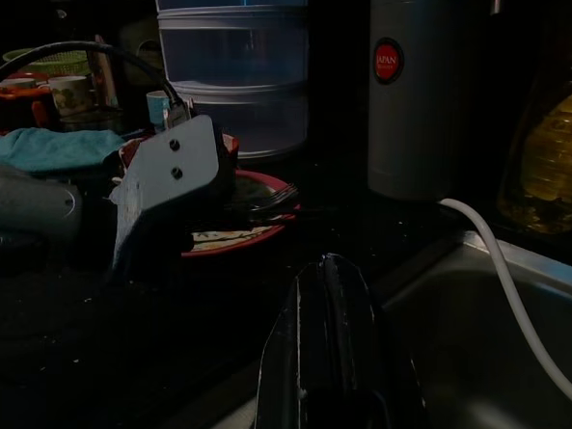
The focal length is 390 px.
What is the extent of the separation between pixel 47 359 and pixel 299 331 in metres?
0.255

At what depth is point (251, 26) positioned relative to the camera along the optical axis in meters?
0.535

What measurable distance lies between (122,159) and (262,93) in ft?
0.709

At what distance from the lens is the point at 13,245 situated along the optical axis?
8.61 inches

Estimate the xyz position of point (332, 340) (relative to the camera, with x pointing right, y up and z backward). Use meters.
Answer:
(0.009, -0.024, -0.074)

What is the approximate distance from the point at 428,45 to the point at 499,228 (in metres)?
0.207

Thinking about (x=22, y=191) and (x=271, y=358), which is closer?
(x=271, y=358)

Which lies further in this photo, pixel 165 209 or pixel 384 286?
pixel 384 286

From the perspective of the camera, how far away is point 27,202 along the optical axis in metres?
0.229

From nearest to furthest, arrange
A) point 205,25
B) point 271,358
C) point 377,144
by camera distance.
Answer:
point 271,358, point 377,144, point 205,25

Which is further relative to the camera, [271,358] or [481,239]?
[481,239]

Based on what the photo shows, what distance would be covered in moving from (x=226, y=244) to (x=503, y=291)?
27.9 centimetres

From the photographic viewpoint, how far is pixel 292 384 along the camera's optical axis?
0.219 feet

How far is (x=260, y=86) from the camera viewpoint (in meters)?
0.560

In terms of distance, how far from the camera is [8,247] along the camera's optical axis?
0.713ft

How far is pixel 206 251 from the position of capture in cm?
35.5

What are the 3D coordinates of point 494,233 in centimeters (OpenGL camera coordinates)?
(22.8, -2.1, -41.9)

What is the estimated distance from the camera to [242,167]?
0.584 metres

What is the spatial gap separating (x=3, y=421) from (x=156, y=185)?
0.156 meters

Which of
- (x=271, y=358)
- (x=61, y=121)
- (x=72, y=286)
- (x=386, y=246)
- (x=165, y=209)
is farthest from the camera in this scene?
(x=61, y=121)

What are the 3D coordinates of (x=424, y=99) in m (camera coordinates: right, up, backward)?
(0.148, 0.122, -0.408)

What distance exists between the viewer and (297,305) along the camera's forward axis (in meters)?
0.084

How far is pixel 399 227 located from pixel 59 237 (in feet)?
1.039
